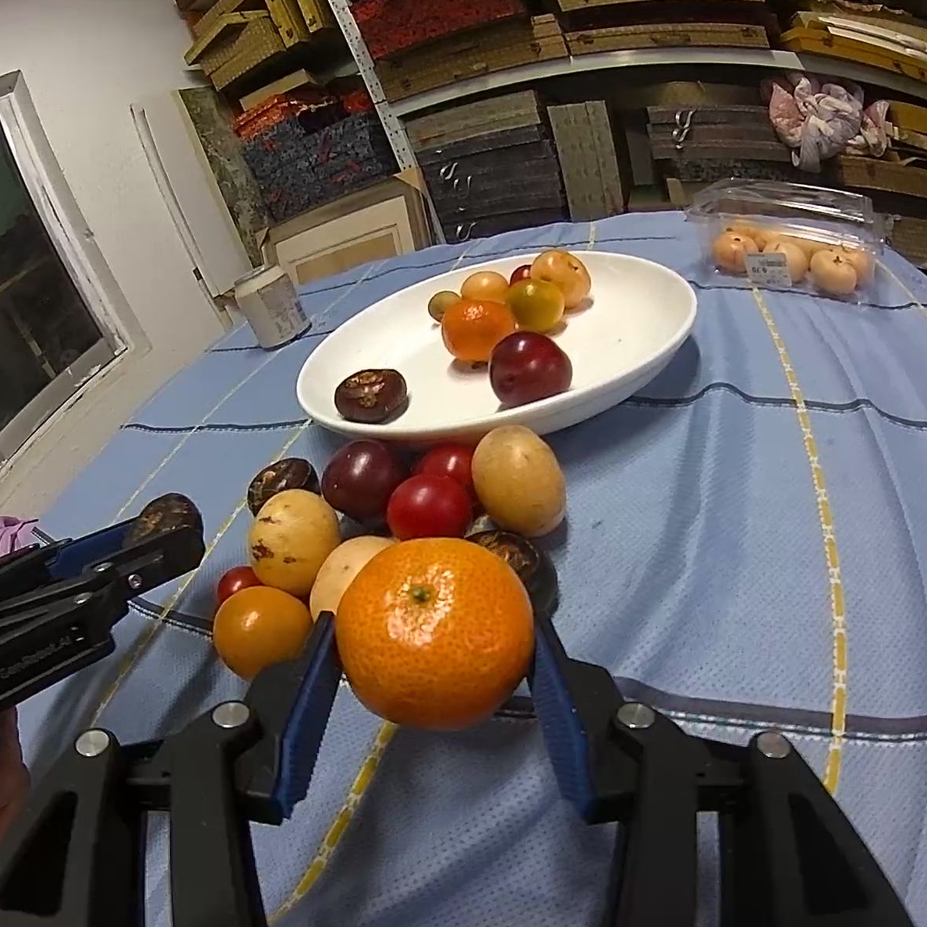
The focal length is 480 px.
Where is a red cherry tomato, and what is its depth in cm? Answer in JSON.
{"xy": [428, 504], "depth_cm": 17.4}
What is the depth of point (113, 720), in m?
0.187
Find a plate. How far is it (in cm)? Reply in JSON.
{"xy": [635, 321], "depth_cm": 27.4}
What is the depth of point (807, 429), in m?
0.177
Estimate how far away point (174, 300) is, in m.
1.289
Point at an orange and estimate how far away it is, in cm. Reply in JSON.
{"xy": [436, 624], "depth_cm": 10.2}
